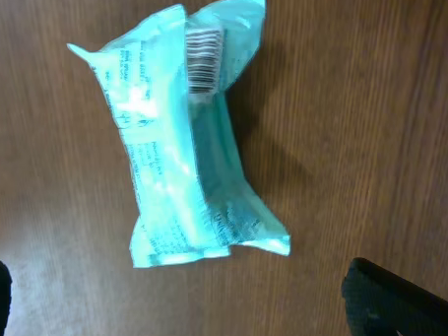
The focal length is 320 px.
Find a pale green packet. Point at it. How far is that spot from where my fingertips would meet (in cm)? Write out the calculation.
Where the fingertips would meet: at (185, 278), depth ≈ 9.5 cm
Pale green packet: at (204, 213), depth ≈ 13.0 cm
Forward = object depth − fingertip depth = 13.0 − 9.5 = 3.5 cm
Right of the fingertips ≈ 0.7 cm
Down from the fingertips ≈ -1.4 cm
Total distance = √(forward² + right² + down²) = √(3.5² + 0.7² + (-1.4)²) = 3.8 cm
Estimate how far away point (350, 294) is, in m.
0.094
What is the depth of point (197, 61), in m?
0.120
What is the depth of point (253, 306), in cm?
20.1
